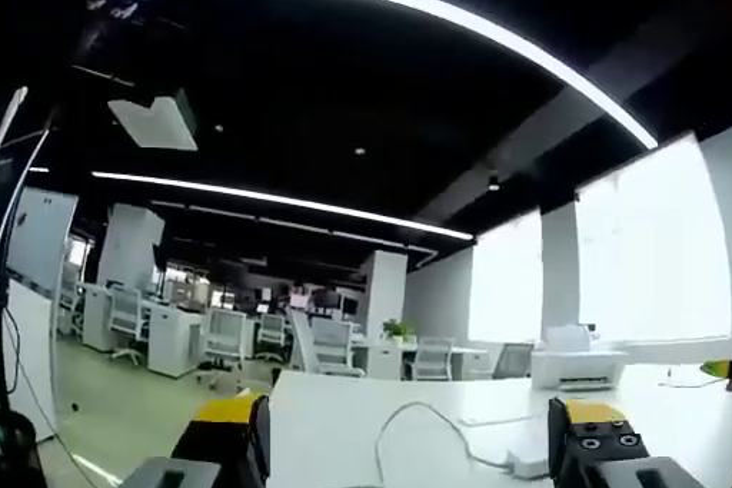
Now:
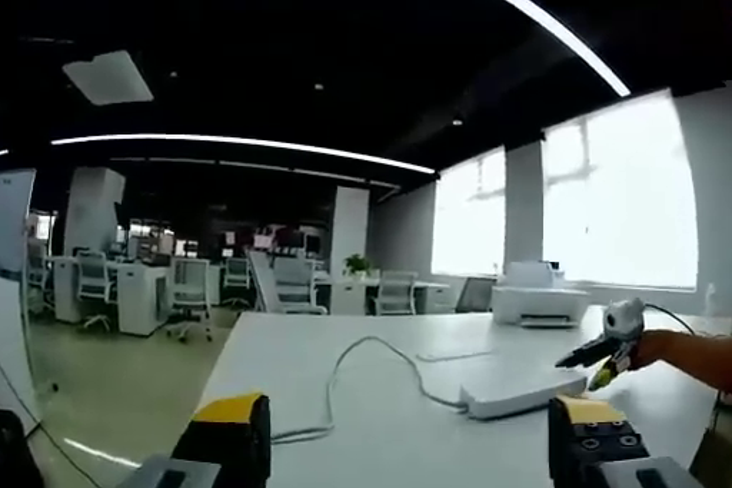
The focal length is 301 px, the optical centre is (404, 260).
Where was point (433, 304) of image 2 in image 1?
[470, 370]
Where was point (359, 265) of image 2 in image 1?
[396, 330]
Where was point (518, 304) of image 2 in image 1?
[556, 368]
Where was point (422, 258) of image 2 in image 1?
[459, 324]
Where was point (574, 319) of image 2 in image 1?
[611, 380]
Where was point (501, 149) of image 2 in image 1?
[536, 212]
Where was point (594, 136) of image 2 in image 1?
[625, 191]
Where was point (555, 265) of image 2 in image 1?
[591, 327]
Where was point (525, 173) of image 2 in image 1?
[560, 236]
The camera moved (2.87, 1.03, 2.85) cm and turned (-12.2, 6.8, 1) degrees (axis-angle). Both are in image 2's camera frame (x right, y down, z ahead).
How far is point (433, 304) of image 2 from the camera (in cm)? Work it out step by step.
Same point in image 1: (470, 370)
Lens distortion: small
Corrected for the turn = (470, 370) rotated by (12.2, -6.8, -1) degrees = (432, 299)
Disparity in y = 299 - 304 = -5 px, too small to triangulate
Depth by eye: about 369.0 cm
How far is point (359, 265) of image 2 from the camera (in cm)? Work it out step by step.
Same point in image 1: (396, 330)
Lens distortion: small
Corrected for the turn = (396, 330) rotated by (12.2, -6.8, -1) degrees = (361, 265)
Disparity in x = 361 - 359 = 2 px, too small to triangulate
Depth by eye: about 396.0 cm
